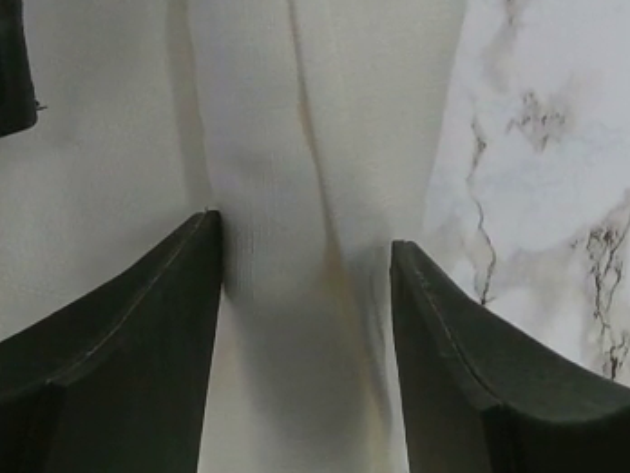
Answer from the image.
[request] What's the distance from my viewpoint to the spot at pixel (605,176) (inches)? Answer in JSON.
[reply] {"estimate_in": 7.6}
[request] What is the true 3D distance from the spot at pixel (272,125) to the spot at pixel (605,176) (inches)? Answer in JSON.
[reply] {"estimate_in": 3.9}
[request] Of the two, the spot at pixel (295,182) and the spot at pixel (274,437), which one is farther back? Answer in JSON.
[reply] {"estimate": "spot at pixel (274,437)"}
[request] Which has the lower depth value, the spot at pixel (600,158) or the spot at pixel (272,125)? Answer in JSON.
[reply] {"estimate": "spot at pixel (272,125)"}
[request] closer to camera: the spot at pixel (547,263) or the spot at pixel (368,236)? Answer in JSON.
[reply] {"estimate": "spot at pixel (368,236)"}
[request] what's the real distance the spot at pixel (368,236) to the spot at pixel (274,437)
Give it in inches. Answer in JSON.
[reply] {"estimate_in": 2.2}
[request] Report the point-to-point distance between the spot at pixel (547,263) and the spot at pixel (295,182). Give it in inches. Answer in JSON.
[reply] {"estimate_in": 3.3}
